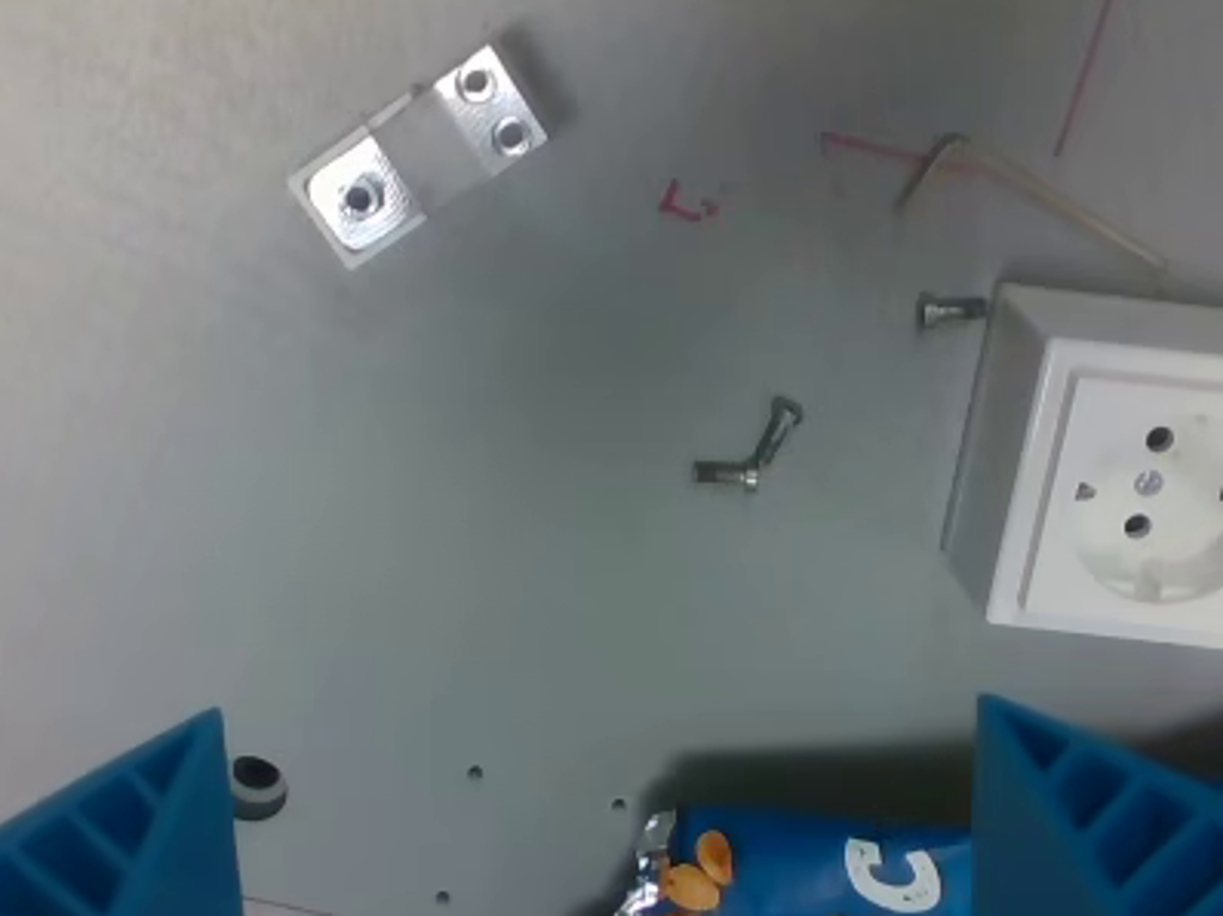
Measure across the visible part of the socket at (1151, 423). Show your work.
True size ≈ 7.2 cm
Edge pixels: (1126, 638), (1165, 306)
Apparent size = √((1165 - 1126)² + (638 - 306)²) = 334 px
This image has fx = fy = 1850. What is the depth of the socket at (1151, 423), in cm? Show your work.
Distance from the camera = focal length · true size / apparent size = 1850 · 7.2 / 334 = 39.9 cm
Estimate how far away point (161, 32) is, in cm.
38.9
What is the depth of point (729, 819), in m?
0.43
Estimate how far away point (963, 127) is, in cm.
39.7
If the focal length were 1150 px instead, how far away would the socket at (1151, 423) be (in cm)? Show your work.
Distance from the camera = focal length · true size / apparent size = 1150 · 7.2 / 334 = 24.8 cm
